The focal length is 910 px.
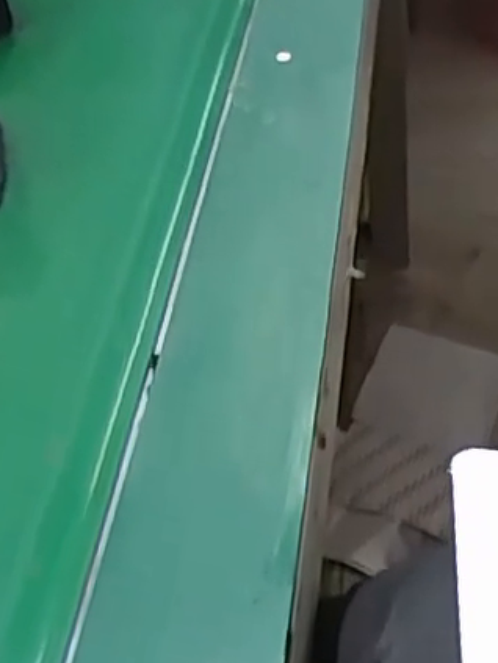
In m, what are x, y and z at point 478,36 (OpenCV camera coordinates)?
(0.457, -0.588, 1.774)

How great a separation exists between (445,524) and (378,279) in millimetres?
340

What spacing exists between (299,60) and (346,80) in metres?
0.024

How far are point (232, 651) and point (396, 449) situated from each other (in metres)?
0.934

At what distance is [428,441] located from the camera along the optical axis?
3.704ft

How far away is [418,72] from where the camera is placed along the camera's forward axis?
1567 mm

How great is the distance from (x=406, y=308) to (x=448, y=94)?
1.927 feet

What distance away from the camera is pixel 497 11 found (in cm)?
174.1

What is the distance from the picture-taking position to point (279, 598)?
22.5 cm

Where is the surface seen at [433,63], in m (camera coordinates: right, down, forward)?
(0.324, -0.472, 1.573)

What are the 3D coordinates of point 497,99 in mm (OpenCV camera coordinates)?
(455, -426, 1631)

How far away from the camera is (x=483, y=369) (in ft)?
3.751

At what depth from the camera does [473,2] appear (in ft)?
5.663

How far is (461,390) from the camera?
1142mm

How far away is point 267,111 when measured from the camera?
1.178 ft

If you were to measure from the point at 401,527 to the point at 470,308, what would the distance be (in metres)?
0.352

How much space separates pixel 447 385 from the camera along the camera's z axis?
1.144m
